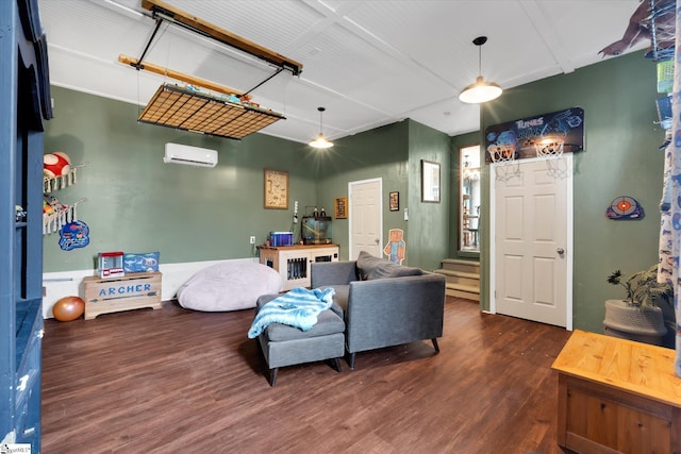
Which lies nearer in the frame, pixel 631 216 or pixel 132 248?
pixel 631 216

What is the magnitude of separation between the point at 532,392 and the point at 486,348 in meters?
0.79

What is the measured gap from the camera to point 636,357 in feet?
5.65

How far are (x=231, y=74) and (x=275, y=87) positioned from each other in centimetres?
60

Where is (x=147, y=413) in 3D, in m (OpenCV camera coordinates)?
(-1.29, 1.25, 1.97)

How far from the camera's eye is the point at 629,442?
4.75ft

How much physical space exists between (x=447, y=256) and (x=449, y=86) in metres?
3.33

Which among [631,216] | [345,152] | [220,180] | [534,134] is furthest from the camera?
[345,152]

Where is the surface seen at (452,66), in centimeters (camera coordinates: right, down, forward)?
(132, -189, 346)

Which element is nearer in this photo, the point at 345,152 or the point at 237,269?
the point at 237,269

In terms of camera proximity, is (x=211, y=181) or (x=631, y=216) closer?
(x=631, y=216)

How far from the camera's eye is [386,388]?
2264 mm

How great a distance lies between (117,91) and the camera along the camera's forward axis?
412 centimetres

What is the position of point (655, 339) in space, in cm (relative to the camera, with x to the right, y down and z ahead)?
(275, 98, 256)

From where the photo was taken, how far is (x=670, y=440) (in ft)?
4.38

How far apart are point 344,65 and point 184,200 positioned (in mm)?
3391

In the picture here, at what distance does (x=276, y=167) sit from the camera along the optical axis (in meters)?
6.11

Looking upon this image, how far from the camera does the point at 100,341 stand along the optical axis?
309 cm

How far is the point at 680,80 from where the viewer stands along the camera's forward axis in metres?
1.23

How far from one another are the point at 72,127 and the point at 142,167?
91cm

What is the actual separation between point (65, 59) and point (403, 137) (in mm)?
4635

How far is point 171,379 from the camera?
238 centimetres

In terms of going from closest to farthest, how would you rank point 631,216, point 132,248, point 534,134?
point 631,216 < point 534,134 < point 132,248
